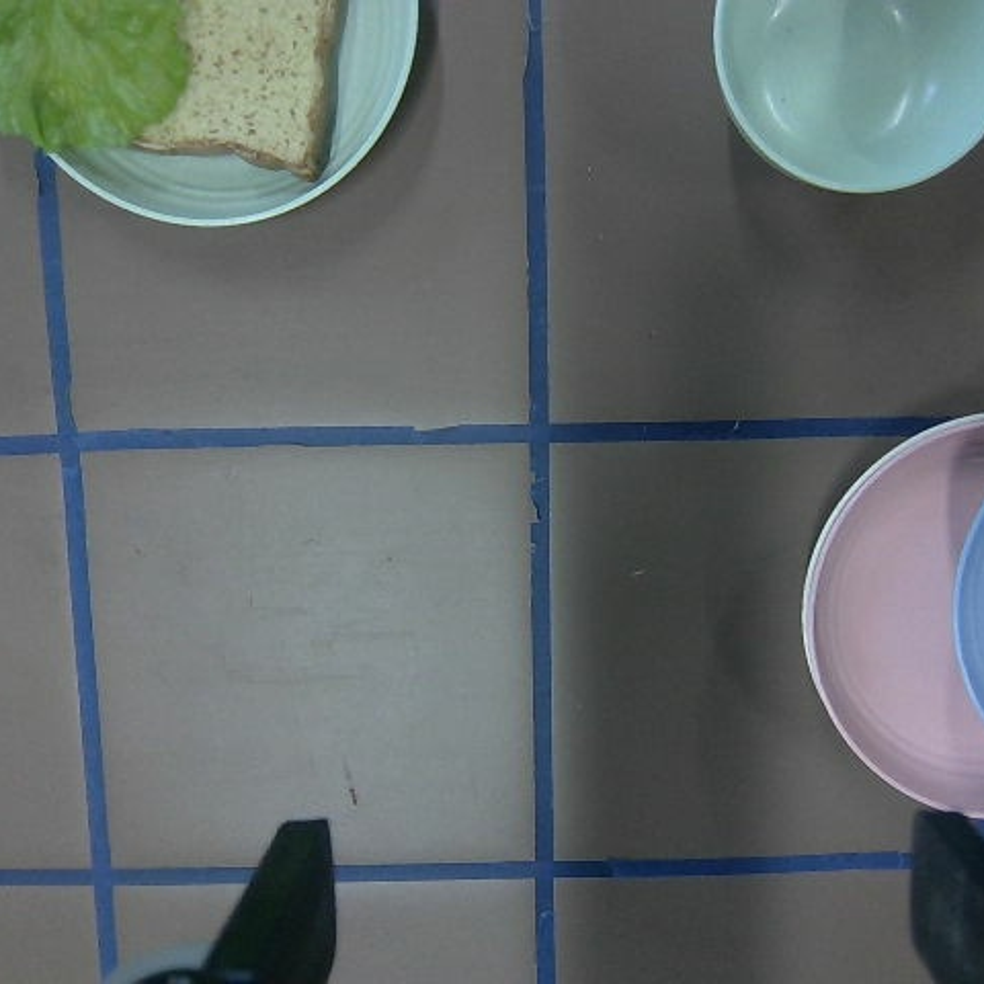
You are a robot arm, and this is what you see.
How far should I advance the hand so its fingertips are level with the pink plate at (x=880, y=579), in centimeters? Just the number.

33.5

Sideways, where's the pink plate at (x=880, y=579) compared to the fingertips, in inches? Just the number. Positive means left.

-6.3

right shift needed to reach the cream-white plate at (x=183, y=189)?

no

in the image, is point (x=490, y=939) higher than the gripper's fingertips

no

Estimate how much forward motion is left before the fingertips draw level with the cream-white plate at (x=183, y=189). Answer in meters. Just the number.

0.321

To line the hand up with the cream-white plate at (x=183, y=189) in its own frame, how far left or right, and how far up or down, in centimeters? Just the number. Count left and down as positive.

(18.9, -17.1)

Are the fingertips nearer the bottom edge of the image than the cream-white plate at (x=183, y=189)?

yes

